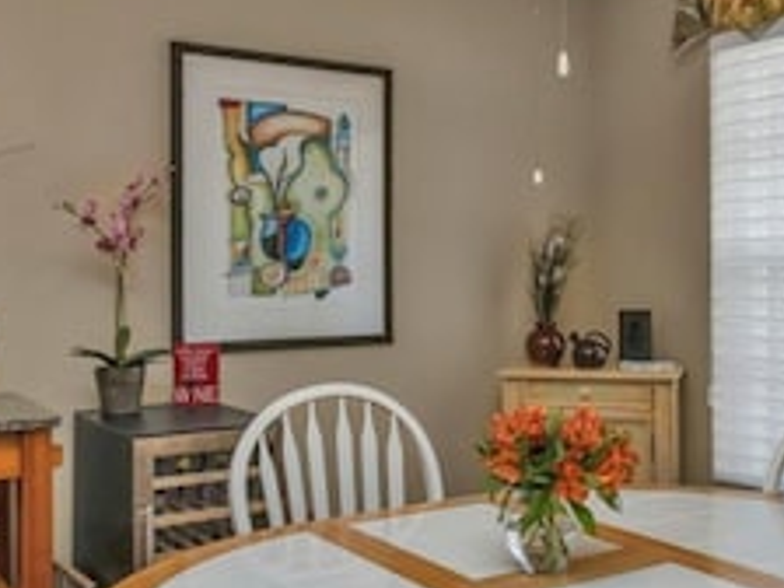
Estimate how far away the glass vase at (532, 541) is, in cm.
166.9
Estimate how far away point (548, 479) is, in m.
1.62
